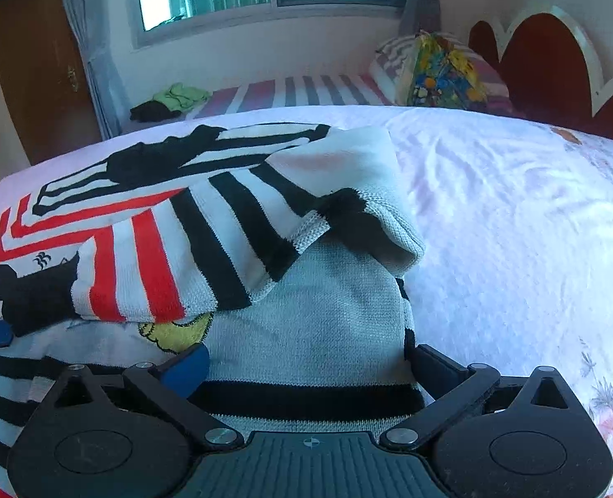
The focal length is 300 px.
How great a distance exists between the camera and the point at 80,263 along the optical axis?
182 millimetres

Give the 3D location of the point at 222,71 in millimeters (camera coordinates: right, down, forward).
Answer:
(-498, -1066, 1563)

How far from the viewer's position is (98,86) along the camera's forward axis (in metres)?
1.346

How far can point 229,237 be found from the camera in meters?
0.190

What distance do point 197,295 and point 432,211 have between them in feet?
0.591

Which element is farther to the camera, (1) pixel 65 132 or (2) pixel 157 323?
(1) pixel 65 132

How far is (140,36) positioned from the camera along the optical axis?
133.5cm

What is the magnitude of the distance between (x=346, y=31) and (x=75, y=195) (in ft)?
5.736

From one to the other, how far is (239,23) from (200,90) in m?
0.484

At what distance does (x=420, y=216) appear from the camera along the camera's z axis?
22.2 cm

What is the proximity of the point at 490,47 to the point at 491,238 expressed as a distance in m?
1.739

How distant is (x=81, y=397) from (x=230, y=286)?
0.353 feet

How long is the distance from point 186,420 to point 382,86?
154.7cm

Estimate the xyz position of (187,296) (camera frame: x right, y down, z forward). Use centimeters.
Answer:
(-6.8, 2.6, 16.3)

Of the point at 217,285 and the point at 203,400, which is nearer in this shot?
the point at 203,400

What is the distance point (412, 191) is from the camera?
24.6 centimetres

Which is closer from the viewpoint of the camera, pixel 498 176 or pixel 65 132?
pixel 498 176

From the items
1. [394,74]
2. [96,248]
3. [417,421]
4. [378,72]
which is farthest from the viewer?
[378,72]

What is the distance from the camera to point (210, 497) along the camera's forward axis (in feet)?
0.119

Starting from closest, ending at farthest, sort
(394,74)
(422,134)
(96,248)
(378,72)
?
(96,248) < (422,134) < (394,74) < (378,72)

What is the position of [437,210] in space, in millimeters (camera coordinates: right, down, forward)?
(103, -32, 227)

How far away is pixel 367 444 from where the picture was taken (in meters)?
0.052

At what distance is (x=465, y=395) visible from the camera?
0.219 ft
